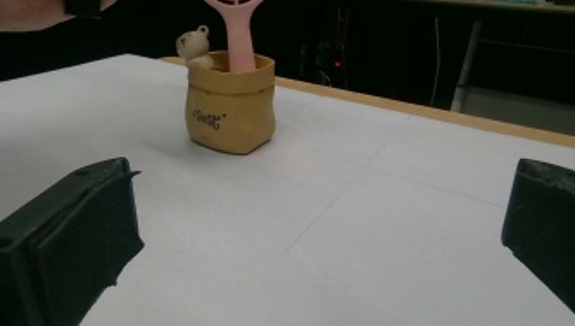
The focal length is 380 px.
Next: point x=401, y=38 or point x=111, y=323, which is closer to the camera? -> Point x=111, y=323.
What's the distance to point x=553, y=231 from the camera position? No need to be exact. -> 76 mm.
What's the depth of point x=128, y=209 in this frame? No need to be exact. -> 86 mm.
